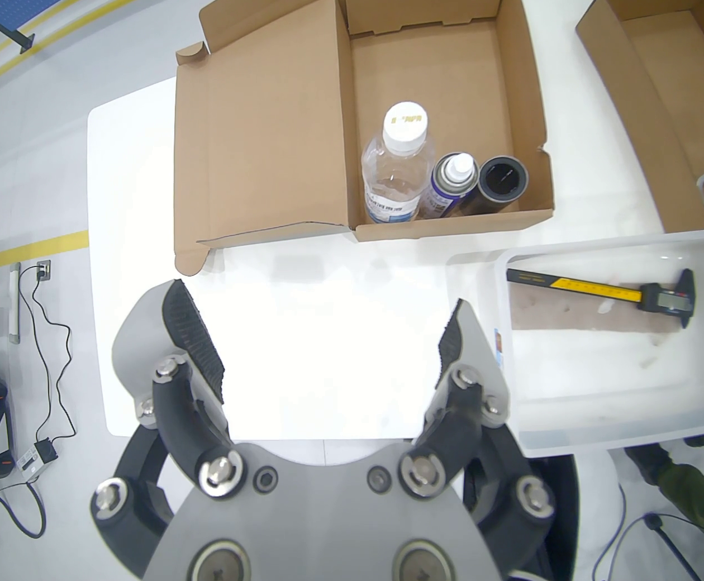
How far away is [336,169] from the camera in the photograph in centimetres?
30.9

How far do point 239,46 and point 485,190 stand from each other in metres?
0.398

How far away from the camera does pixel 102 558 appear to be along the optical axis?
3.936ft

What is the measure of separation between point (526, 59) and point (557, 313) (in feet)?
0.987

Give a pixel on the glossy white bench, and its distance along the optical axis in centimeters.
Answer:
(127, 190), 41.3 centimeters

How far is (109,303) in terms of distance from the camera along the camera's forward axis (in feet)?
1.359

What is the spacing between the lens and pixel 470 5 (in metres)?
0.334

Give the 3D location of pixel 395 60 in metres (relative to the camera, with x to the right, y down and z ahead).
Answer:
(0.062, -0.323, 0.366)

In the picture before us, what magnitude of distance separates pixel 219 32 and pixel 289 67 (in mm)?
140

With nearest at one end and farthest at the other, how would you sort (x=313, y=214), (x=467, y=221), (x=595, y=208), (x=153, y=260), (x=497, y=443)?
(x=497, y=443)
(x=467, y=221)
(x=313, y=214)
(x=595, y=208)
(x=153, y=260)

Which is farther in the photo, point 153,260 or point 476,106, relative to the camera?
point 153,260

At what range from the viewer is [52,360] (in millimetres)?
1256

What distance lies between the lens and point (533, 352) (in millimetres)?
344

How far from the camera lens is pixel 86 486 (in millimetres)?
1209

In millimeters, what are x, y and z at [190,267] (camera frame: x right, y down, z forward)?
(-224, -32, 352)

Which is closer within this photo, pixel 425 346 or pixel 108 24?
pixel 425 346

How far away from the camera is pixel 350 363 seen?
37.0 centimetres

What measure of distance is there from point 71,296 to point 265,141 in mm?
1686
